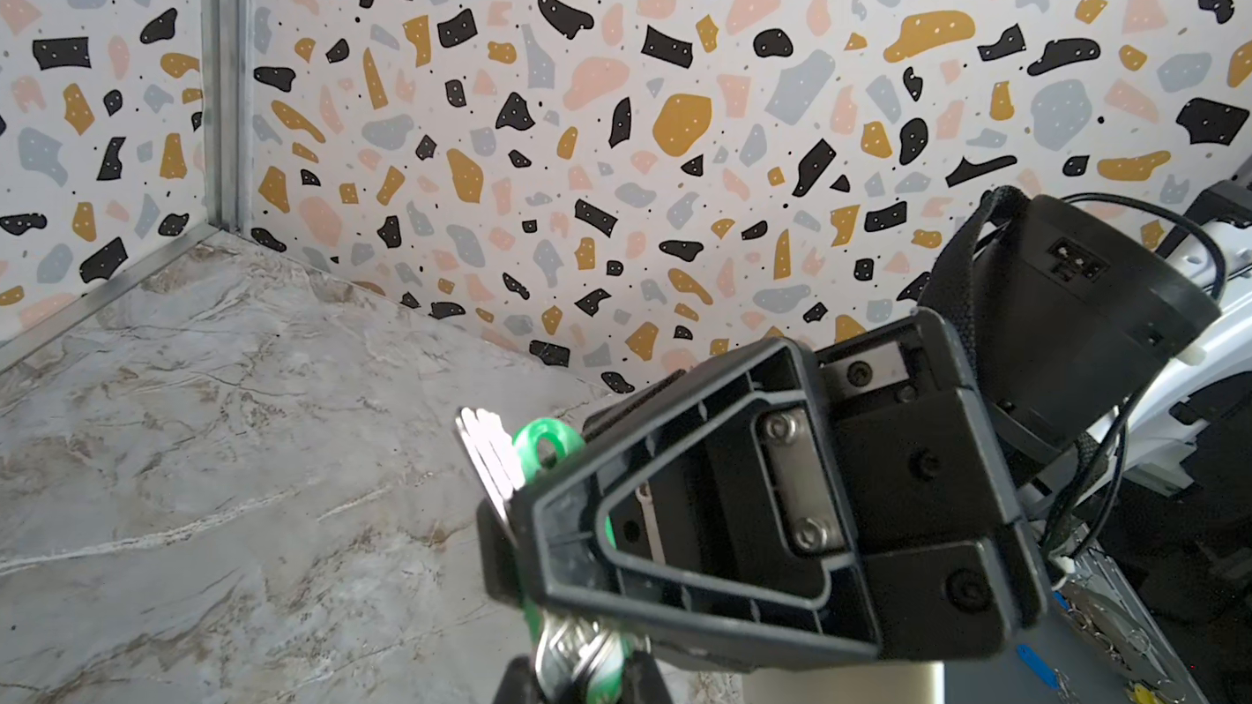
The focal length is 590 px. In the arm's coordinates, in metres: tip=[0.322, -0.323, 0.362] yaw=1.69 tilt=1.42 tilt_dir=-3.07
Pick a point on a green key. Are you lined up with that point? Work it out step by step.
Green key: pixel (525, 447)
Spot straight below the gripper: (568, 700)
Offset right in the picture ≈ -0.014 m
Offset up in the picture ≈ 0.026 m
Picture right, in the arm's axes = (cos(yaw), sin(yaw)) = (cos(1.69), sin(1.69)) = (-0.119, 0.993)
Picture up, in the arm's axes = (-sin(yaw), cos(yaw)) = (-0.993, -0.119)
Move = offset right × picture right + offset up × picture up = -0.014 × (-0.119, 0.993) + 0.026 × (-0.993, -0.119) = (-0.024, -0.017) m
Goal = tip + move = (0.322, -0.323) + (-0.024, -0.017) = (0.298, -0.340) m
Length of the move = √((-0.024)² + (-0.017)²) = 0.029 m
Lined up (within 0.02 m)? 0.029 ≥ 0.02, so no
